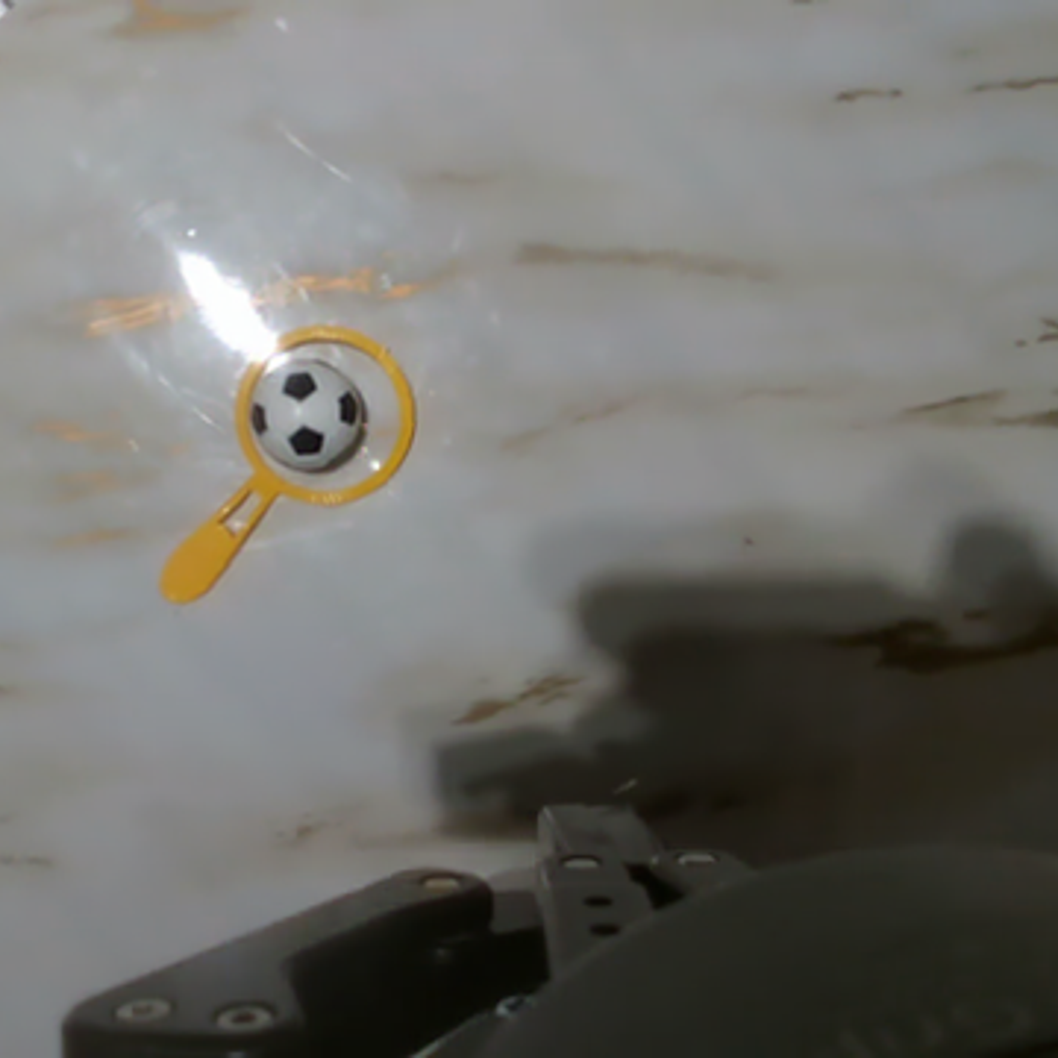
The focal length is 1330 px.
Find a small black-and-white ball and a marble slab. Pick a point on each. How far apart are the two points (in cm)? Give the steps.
Small black-and-white ball: at (307, 401), depth ≈ 41.4 cm
Marble slab: at (803, 574), depth ≈ 45.0 cm
Difference in the image plane ≈ 17.5 cm
Depth difference = 45.0 − 41.4 = 3.6 cm
Straight-line distance = √(difference in the image plane² + depth difference²) = √(17.5² + 3.6²) = 17.9 cm
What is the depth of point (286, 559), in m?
0.45
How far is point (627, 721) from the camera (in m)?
0.45
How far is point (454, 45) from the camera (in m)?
0.44
